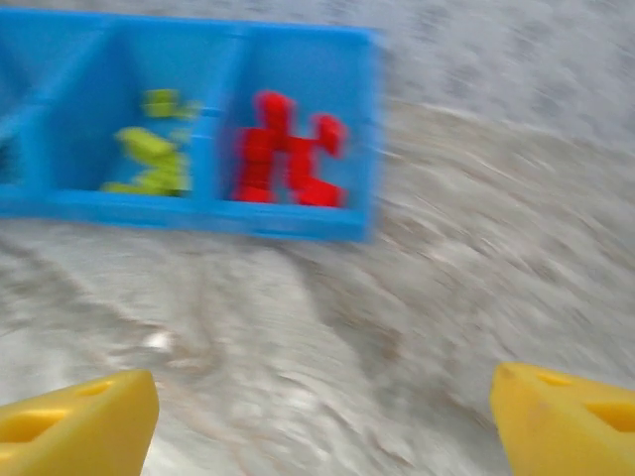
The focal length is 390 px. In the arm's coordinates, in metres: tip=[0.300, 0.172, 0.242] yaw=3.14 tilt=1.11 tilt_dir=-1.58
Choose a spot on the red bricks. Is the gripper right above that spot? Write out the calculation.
Red bricks: pixel (288, 159)
Going straight down, the gripper lands: below the image
Gap right in the image: about -0.032 m
Gap up in the image: about 0.315 m
Image right, in the arm's axes = (cos(yaw), sin(yaw)) = (cos(3.14), sin(3.14)) = (-1.000, 0.002)
Image up, in the arm's axes = (-sin(yaw), cos(yaw)) = (-0.002, -1.000)
Move = gap right * image right + gap up * image up = -0.032 * (-1.000, 0.002) + 0.315 * (-0.002, -1.000) = (0.031, -0.315) m
Goal = tip + move = (0.300, 0.172) + (0.031, -0.315) = (0.331, -0.143) m
Distance to move = sqrt(0.031^2 + (-0.315)^2) = 0.317 m
Lined up (within 0.02 m)? 0.317 >= 0.02, so no
